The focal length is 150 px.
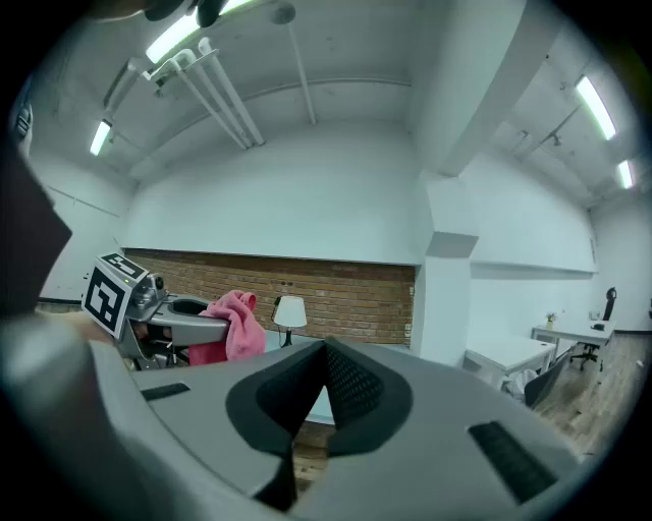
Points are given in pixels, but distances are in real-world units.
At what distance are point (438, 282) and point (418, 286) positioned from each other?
0.166m

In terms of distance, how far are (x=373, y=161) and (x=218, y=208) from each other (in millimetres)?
1590

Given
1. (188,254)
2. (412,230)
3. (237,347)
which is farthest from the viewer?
(188,254)

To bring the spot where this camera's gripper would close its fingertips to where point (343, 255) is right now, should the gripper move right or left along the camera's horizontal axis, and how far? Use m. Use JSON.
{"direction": "right", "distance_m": 0.138}

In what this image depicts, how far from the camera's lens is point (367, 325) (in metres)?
1.140

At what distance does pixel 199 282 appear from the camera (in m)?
1.406

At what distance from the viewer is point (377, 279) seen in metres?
1.191

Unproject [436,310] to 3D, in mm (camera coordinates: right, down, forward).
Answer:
(776, 362, 913)

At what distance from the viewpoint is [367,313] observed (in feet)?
3.794

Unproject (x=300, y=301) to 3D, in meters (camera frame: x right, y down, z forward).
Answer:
(-0.165, 0.268, 0.945)

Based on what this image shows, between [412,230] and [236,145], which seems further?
[236,145]

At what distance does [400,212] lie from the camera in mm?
1118

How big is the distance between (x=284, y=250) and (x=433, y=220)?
1.095 m

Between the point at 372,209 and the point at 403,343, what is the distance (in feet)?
3.643

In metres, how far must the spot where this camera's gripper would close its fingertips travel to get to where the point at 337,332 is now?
1.184

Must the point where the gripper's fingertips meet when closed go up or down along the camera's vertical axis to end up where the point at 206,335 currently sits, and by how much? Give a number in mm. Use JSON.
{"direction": "down", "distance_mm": 34}

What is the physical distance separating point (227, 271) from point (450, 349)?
2.031 metres

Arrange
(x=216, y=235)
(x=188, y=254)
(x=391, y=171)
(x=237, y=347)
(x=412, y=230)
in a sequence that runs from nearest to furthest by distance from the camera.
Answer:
(x=237, y=347) < (x=412, y=230) < (x=391, y=171) < (x=216, y=235) < (x=188, y=254)

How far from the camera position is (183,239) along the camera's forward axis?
4.513 feet

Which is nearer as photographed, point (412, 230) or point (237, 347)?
point (237, 347)

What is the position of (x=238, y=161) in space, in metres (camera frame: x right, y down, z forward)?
(-0.995, -1.126, 1.441)

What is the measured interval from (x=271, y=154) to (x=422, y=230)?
1613 mm

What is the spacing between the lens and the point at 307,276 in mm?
1268

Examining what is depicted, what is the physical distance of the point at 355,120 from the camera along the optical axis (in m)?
1.325

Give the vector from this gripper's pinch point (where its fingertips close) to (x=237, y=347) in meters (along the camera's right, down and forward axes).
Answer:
(-0.091, 0.045, 0.037)

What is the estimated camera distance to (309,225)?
1195 mm

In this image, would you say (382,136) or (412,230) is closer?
(412,230)
